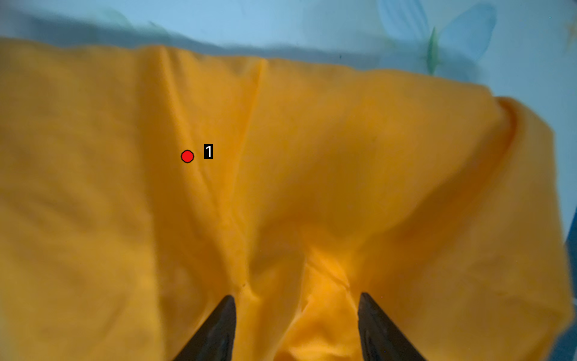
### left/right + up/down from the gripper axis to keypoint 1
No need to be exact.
Left: 53 millimetres, up: 53 millimetres.

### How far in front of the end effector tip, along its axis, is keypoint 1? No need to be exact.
40 millimetres.

